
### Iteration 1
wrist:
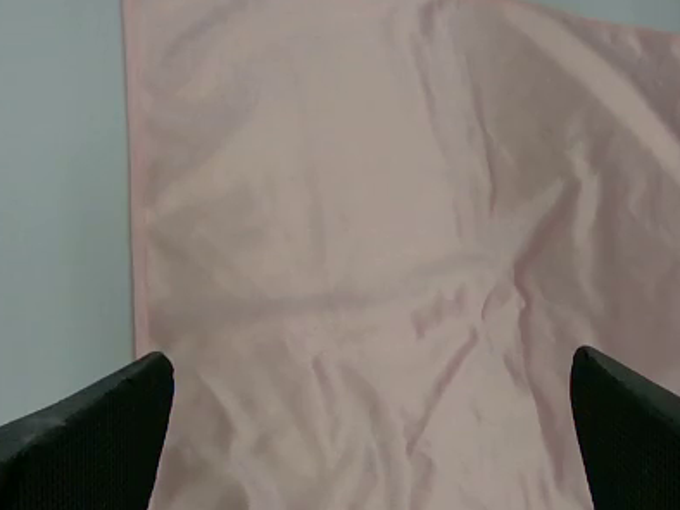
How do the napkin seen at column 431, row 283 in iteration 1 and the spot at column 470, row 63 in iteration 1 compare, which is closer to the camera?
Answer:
The napkin seen at column 431, row 283 in iteration 1
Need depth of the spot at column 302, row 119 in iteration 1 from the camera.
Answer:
Approx. 438 mm

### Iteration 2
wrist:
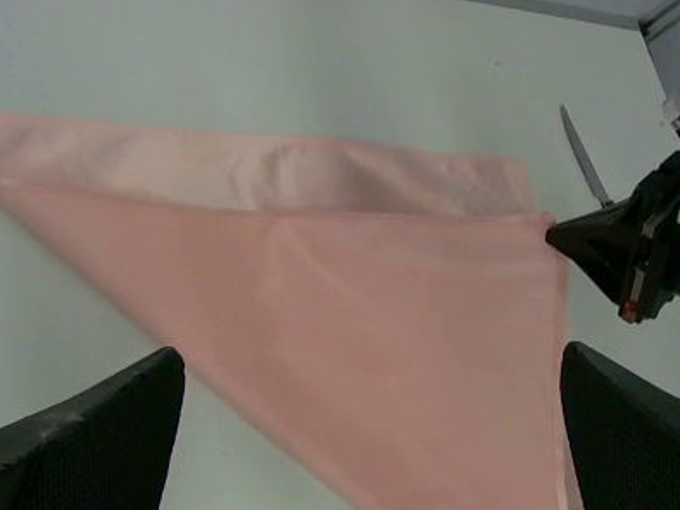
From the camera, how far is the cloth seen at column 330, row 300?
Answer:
Approx. 527 mm
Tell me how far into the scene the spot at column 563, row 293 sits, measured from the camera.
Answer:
Approx. 646 mm
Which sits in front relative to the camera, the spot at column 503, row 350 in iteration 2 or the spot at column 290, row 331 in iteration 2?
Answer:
The spot at column 290, row 331 in iteration 2
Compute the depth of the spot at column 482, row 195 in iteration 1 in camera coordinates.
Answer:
Approx. 469 mm

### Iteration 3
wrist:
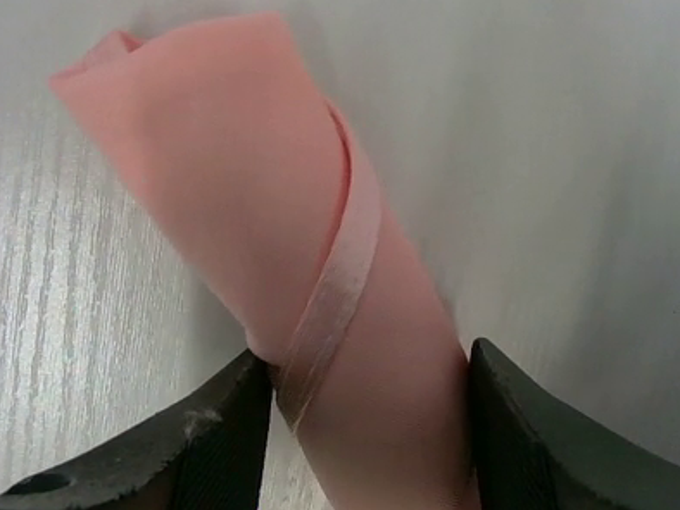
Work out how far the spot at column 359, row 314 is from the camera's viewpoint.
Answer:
Approx. 130 mm
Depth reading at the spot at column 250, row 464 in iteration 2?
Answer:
Approx. 455 mm
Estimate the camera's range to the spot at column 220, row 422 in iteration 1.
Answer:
Approx. 364 mm
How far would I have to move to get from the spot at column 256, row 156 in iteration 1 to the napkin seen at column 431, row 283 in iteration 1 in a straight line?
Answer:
Approx. 136 mm
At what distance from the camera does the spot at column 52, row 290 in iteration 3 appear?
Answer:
Approx. 144 mm
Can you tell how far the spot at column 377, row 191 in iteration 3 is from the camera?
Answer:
Approx. 132 mm
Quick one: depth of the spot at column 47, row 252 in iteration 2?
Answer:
Approx. 444 mm
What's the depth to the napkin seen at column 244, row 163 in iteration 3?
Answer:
Approx. 127 mm
